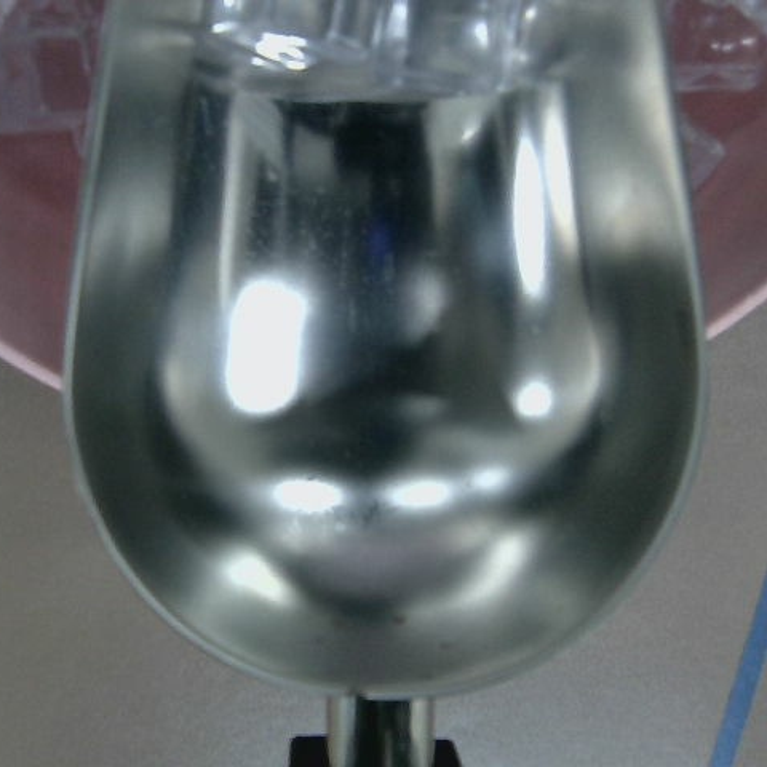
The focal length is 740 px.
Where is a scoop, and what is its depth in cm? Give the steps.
Location: (363, 464)
Opposite edges: (67, 385), (702, 382)
Span in the image = sqrt((702 - 67)^2 + (385 - 382)^2) = 635 px
Physical span ≈ 10.5 cm
Depth = focal length * physical span / span in the image = 740 * 10.5 / 635 = 12.2 cm
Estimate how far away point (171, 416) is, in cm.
12.4
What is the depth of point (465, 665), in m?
0.118
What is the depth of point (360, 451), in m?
0.124
